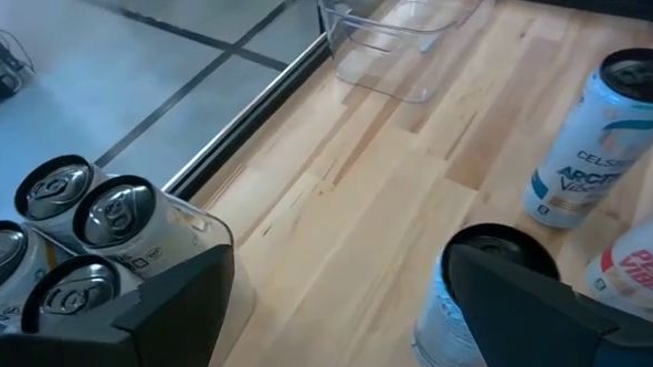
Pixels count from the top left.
Q1. When the gripper slides sideways to push the black-topped can at x=133, y=230, which side of the gripper leads, right or left, from the camera's view?
A1. left

Q2. Splitting the photo into two halves along a vertical line through the gripper, is the soda can at x=88, y=280 missing from the right or left part?
A2. right

